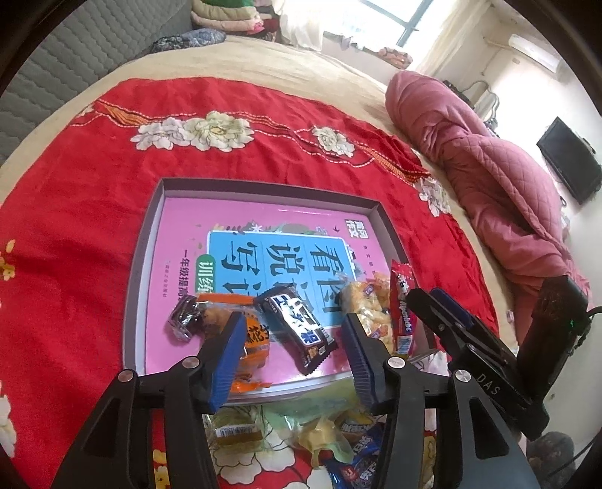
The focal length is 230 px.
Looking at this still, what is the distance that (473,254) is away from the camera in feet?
1.303

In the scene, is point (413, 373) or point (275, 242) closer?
point (413, 373)

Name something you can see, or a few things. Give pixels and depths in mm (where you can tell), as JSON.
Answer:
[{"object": "red stick pack", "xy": [403, 309]}, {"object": "pink quilt", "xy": [482, 158], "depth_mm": 454}, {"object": "small dark candy", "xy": [185, 318], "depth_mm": 160}, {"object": "black bar", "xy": [297, 331], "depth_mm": 192}, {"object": "green-yellow pack", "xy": [324, 429], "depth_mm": 148}, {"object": "blue wrapper", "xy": [358, 463]}]

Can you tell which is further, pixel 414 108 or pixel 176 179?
pixel 414 108

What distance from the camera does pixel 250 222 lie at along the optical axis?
263 millimetres

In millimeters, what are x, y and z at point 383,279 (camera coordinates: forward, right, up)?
(274, 108, -27)

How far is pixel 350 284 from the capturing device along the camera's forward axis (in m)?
0.229

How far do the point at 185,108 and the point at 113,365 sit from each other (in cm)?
43.0

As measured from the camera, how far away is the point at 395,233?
297 millimetres

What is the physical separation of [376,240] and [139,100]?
531 millimetres

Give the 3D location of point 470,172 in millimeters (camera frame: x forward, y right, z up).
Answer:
(535, 536, 263)

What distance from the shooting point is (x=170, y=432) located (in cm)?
4.5

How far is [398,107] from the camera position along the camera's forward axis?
59.7 cm

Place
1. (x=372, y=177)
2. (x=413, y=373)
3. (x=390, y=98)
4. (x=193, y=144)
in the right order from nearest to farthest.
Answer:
1. (x=413, y=373)
2. (x=193, y=144)
3. (x=372, y=177)
4. (x=390, y=98)

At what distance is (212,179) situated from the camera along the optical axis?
0.242 m

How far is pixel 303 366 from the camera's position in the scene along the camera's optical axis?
0.195 m

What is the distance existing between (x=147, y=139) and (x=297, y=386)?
38.8 centimetres

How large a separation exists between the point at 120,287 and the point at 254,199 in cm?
18.5
